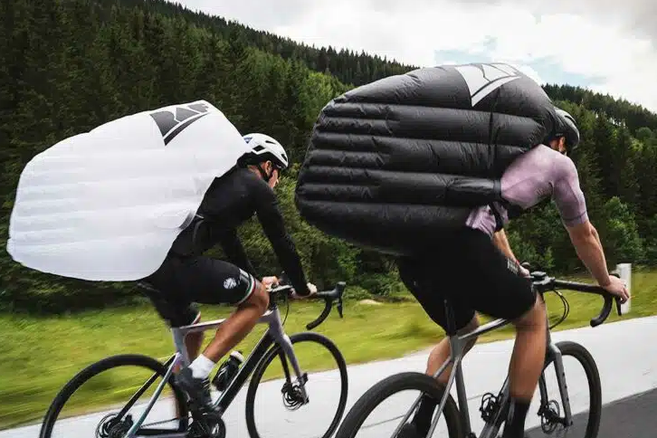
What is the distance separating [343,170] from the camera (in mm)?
1778

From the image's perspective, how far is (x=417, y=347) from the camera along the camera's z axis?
457cm

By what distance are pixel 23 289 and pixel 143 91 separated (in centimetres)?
292

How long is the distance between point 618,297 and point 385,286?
5.86 m

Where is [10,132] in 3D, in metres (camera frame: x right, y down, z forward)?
(-3.61, -0.98, 6.76)

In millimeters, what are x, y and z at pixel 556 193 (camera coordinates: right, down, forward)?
(668, -76, 1748)

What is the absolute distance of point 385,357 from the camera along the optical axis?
4.12 meters

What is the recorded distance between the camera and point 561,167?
1.72m

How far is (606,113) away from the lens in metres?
12.1

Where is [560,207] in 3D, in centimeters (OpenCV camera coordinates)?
(69, -3, 177)

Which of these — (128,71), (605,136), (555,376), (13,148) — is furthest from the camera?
(605,136)

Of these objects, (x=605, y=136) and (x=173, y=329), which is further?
(x=605, y=136)

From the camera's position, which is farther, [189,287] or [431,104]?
[189,287]

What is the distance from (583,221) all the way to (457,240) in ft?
1.24

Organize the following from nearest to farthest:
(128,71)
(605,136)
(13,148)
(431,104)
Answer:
(431,104), (13,148), (128,71), (605,136)

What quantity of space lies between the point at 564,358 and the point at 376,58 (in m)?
3.54

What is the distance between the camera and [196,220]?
88.1 inches

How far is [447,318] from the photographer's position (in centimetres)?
190

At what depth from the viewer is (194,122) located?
2337mm

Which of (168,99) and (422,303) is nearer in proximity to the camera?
(422,303)

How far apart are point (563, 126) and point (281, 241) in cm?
106

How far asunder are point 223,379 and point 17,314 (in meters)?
4.00

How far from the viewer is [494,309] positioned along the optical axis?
5.89 feet
